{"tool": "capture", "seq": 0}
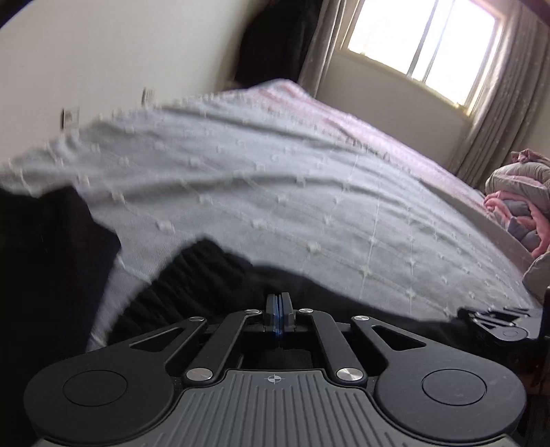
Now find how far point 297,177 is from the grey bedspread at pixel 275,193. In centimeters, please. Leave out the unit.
7.3

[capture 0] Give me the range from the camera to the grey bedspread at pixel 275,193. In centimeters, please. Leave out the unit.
35.5

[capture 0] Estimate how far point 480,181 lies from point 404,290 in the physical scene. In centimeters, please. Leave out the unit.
221.1

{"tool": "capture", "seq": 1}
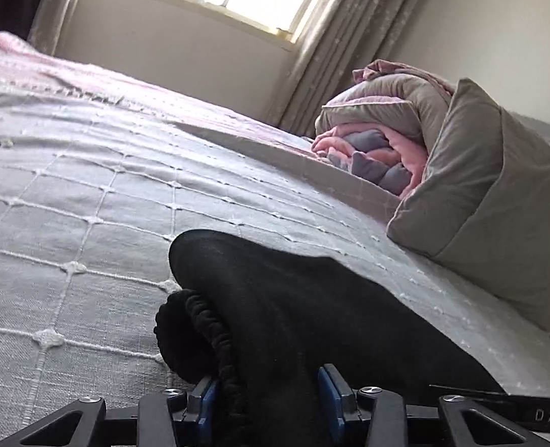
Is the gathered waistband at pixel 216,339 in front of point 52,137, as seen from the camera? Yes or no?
Yes.

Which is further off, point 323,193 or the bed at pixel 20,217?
point 323,193

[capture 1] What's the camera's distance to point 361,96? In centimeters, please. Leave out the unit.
112.5

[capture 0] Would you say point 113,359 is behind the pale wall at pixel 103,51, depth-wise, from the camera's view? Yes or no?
No.

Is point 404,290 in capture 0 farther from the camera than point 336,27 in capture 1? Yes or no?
No.

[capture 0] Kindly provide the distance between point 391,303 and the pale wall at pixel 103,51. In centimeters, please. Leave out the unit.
123.9

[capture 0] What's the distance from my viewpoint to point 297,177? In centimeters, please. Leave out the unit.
40.8

